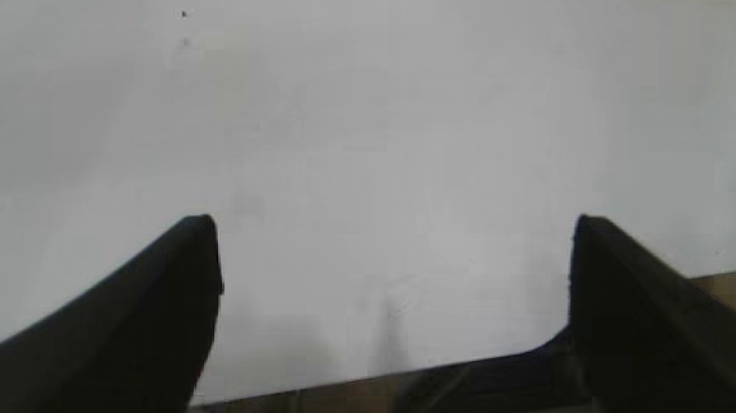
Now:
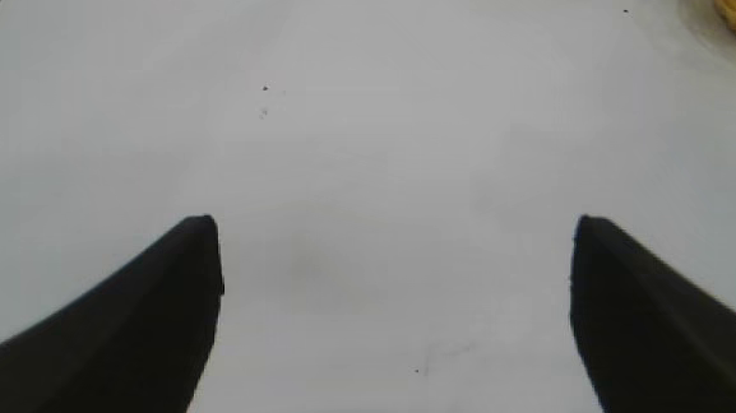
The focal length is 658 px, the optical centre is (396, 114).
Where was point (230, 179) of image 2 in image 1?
[151, 122]
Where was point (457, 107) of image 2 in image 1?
[388, 33]
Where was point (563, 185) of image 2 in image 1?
[494, 118]
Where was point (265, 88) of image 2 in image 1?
[180, 13]
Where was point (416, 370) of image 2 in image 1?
[352, 311]
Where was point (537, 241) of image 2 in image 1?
[467, 179]
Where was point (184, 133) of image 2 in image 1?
[94, 69]
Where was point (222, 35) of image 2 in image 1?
out of view
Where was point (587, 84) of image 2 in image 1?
[523, 3]
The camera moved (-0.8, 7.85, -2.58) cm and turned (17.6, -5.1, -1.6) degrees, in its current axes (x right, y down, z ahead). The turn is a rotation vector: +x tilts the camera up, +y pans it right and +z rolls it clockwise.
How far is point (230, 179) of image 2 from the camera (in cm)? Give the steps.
Same point in image 1: (151, 122)
Lens distortion: small
With the camera's turn undone = (151, 122) rotated by (-17.6, 5.1, 1.6) degrees = (203, 322)
Disparity in y = 322 − 179 = 143 px
Pixels from centre = 322 − 114 = 208 px
Depth = (focal length × move down − pixels from centre × move ahead) / disparity = (658 × 7.85 − 208 × (-2.58)) / 143 = (5165.3 − (-536.64)) / 143 = 5701.94 / 143 = 39.9 cm
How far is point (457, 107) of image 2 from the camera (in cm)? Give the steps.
Same point in image 1: (388, 33)
Lens distortion: small
With the camera's turn undone = (388, 33) rotated by (-17.6, 5.1, 1.6) degrees = (447, 238)
Disparity in y = 238 − 107 = 131 px
Pixels from centre = 238 − 114 = 124 px
Depth = (focal length × move down − pixels from centre × move ahead) / disparity = (658 × 7.85 − 124 × (-2.58)) / 131 = (5165.3 − (-319.92)) / 131 = 5485.22 / 131 = 41.9 cm
